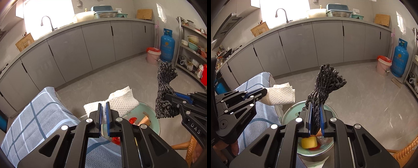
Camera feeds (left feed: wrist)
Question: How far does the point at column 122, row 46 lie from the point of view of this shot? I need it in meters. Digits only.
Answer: 1.142

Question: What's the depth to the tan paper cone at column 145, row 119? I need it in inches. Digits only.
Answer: 10.1

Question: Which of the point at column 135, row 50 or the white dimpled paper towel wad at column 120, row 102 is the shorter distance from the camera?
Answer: white dimpled paper towel wad at column 120, row 102

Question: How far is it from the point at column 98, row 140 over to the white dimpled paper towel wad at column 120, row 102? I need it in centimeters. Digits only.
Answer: 11.5

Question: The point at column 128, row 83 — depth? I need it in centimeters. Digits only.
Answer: 94.3

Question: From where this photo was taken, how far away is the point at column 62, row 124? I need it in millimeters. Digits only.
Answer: 171

